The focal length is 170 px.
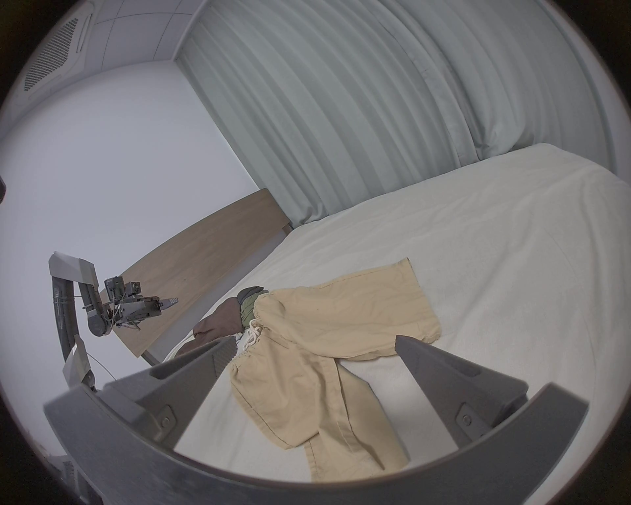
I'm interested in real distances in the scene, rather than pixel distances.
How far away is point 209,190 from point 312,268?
1.075m

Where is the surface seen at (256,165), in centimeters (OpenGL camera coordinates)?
(-49.3, 74.3, -130.8)

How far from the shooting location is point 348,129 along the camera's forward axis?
912 millimetres

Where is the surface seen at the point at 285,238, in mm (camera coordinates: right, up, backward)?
(-249, 120, -1408)

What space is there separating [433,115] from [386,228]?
786mm

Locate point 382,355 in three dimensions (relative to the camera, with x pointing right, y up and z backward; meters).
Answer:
(0.099, -0.151, -0.219)

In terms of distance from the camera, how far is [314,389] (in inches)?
8.95

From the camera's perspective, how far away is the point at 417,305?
0.255 meters

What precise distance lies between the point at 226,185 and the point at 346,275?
1281mm

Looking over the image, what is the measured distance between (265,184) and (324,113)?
753mm

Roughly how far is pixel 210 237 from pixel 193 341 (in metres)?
0.720

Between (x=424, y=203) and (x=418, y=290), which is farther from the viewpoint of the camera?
(x=424, y=203)

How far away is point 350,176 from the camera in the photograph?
1.106 meters

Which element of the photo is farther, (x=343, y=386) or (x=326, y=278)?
(x=326, y=278)

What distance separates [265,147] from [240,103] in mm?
460

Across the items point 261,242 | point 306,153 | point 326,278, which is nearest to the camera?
point 326,278

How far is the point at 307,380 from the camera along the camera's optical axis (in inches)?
9.82

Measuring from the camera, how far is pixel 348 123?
0.878 m

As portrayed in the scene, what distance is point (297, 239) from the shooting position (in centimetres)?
114.4

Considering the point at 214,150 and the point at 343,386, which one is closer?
the point at 343,386

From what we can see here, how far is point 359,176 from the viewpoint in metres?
1.093

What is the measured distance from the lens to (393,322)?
9.75 inches

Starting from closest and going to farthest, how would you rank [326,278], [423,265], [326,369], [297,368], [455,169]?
[326,369]
[297,368]
[423,265]
[326,278]
[455,169]
